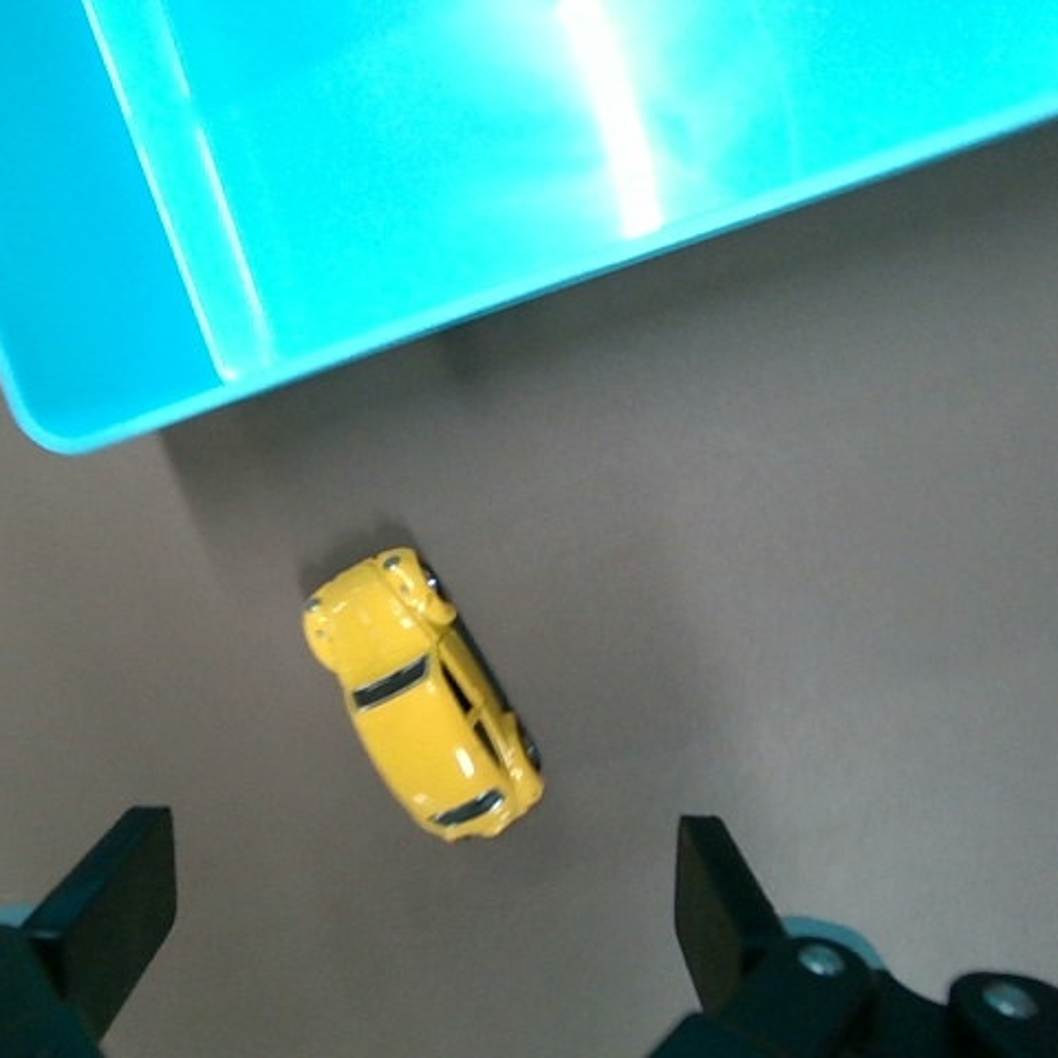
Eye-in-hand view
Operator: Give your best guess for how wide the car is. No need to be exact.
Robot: From the image, the width of the car is estimated at 5 cm.
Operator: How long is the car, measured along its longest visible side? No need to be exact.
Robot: The longest measurement of the car is around 10 cm.
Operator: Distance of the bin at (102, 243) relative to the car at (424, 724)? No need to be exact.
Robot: The bin lies at a distance from the car of about 17 cm.
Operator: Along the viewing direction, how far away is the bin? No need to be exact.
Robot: The z-distance from the camera to the bin is 25 cm.
